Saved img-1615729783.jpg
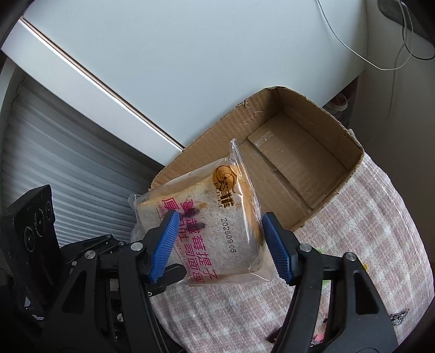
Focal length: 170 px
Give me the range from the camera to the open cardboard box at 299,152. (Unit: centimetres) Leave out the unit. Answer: 22.2
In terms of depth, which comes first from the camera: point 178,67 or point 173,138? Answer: point 178,67
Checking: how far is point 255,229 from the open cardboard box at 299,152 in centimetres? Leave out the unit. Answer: 17.0
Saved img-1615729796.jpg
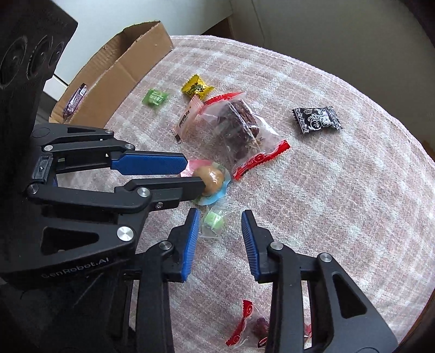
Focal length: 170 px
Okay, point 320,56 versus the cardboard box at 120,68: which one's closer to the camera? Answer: cardboard box at 120,68
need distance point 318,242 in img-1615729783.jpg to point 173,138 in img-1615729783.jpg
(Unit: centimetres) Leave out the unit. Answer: 25.1
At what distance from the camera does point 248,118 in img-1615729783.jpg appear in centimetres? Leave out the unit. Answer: 25.0
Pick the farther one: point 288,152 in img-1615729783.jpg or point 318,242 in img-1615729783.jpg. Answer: point 288,152 in img-1615729783.jpg
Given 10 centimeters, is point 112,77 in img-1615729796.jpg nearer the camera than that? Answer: no
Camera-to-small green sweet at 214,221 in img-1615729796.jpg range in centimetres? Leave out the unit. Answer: 13.7
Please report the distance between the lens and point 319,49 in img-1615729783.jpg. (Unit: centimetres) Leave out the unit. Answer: 21.7
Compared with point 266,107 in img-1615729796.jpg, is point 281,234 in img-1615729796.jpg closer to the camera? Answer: yes
